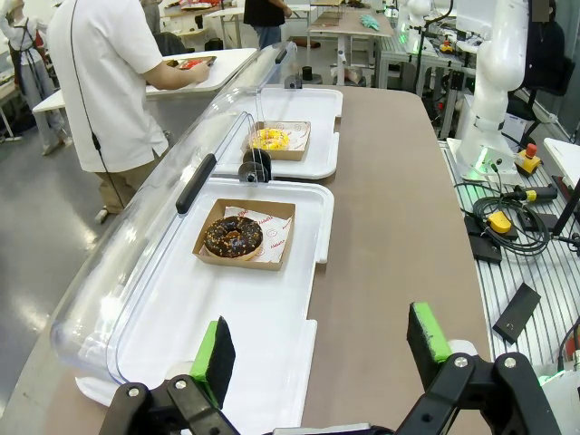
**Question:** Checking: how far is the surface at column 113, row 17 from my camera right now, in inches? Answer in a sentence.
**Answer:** The depth of the surface at column 113, row 17 is 27 in.

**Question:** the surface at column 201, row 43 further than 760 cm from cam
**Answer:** Nope.

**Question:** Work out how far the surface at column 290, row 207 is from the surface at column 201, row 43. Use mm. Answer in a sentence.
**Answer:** The straight-line distance between the surface at column 290, row 207 and the surface at column 201, row 43 is 3883 mm.

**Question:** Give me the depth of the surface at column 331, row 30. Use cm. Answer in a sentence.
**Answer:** From the viewpoint of this photo, the surface at column 331, row 30 is 187 cm away.

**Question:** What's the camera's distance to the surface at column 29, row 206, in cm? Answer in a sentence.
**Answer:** The surface at column 29, row 206 is at a depth of 205 cm.

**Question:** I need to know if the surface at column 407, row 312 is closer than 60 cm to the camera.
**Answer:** Yep.

